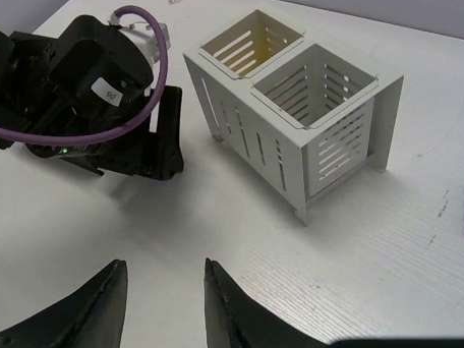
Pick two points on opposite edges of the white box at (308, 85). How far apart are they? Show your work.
Real size ≈ 15.0 cm
Opposite edges: (241, 155), (347, 46)
Size in the image = √((347 − 241)² + (155 − 46)²) = 152 px
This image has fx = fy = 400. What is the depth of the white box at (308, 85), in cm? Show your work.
Distance = focal length × real size ÷ size in the image = 400 × 15.0 ÷ 152 = 39.5 cm
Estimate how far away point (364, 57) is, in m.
0.34
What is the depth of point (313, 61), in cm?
38.3
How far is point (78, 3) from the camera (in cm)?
83.2
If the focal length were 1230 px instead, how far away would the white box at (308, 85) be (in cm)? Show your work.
Distance = focal length × real size ÷ size in the image = 1230 × 15.0 ÷ 152 = 121.4 cm
